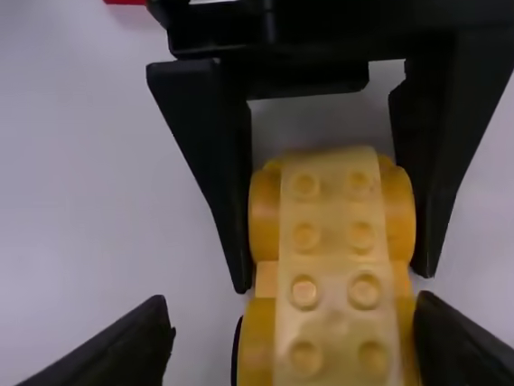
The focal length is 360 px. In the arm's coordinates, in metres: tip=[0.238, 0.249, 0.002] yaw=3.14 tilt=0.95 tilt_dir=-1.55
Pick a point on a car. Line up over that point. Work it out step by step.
Car: at (338, 260)
Spot straight below the gripper: (292, 314)
Error right in the picture ≈ 0.013 m
Error up in the picture ≈ 0.013 m
Picture right, in the arm's axes = (cos(yaw), sin(yaw)) = (cos(3.14), sin(3.14)) = (-1.000, 0.002)
Picture up, in the arm's axes = (-sin(yaw), cos(yaw)) = (-0.002, -1.000)
Move = error right × picture right + error up × picture up = 0.013 × (-1.000, 0.002) + 0.013 × (-0.002, -1.000) = (-0.013, -0.013) m
Goal = tip + move = (0.238, 0.249) + (-0.013, -0.013) = (0.225, 0.236) m
Distance to move = √((-0.013)² + (-0.013)²) = 0.018 m
Already lined up (within 0.02 m)? 0.018 < 0.02, so yes
